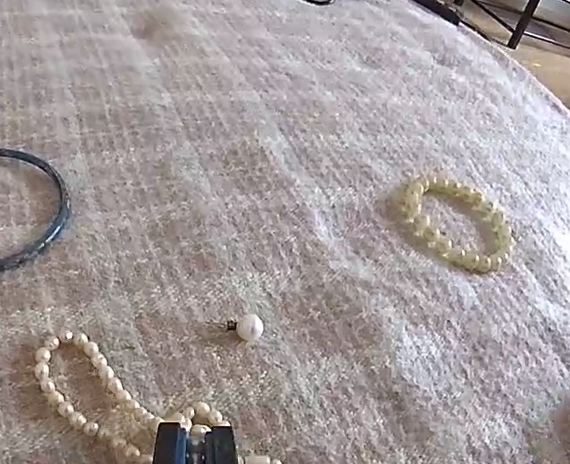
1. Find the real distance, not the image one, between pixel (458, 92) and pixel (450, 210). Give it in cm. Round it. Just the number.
15
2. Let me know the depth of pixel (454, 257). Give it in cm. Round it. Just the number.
24
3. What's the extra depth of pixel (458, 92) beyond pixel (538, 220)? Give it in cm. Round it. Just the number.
9
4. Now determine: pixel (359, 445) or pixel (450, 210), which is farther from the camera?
pixel (450, 210)
